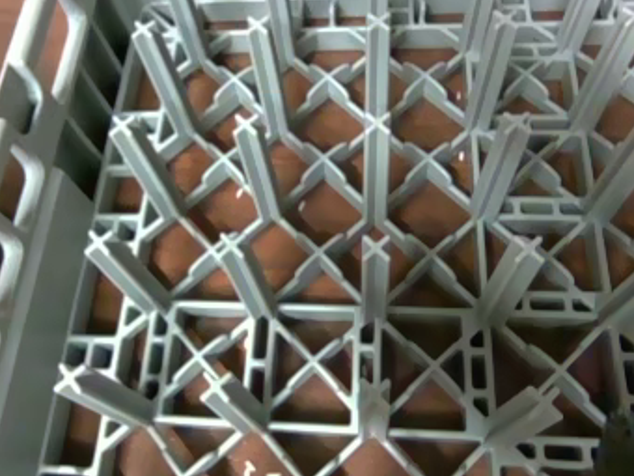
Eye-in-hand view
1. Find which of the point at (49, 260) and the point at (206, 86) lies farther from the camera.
The point at (206, 86).
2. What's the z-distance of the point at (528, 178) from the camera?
31.1 cm.
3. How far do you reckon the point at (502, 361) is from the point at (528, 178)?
9.5 cm.
